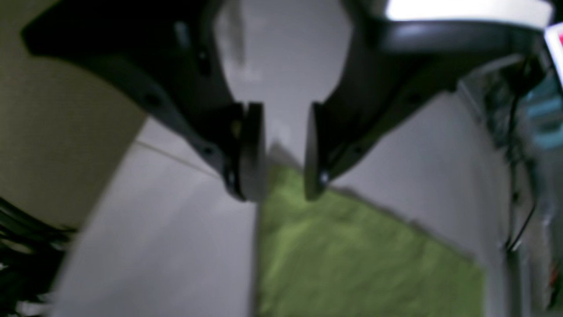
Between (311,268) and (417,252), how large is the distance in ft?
0.514

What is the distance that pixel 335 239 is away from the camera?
202 mm

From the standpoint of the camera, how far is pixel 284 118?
20.6cm

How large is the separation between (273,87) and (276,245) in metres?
0.137

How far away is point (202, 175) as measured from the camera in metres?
0.149

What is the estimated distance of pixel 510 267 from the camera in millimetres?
454

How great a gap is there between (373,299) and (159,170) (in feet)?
0.678

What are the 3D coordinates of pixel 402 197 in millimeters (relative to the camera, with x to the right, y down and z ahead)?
(149, 49, 283)

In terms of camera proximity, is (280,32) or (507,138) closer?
(280,32)

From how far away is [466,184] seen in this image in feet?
1.361

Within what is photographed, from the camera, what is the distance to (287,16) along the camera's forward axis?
0.246 meters

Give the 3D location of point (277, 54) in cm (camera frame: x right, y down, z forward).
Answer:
(-0.4, -10.1, 22.4)

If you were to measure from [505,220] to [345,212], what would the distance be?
0.504m

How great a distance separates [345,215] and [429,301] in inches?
5.80

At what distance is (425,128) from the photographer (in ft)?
1.250

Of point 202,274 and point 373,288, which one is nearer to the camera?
point 202,274

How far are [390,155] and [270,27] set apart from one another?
209mm

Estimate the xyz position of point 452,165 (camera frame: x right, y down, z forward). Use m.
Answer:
(0.292, 0.014, 0.401)

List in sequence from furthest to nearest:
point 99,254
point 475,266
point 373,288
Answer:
point 475,266 → point 373,288 → point 99,254

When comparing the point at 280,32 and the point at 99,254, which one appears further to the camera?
the point at 280,32

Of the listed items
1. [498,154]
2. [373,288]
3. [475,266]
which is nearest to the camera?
[373,288]

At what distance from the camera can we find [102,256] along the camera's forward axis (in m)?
0.114

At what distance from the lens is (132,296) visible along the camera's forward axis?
117 millimetres
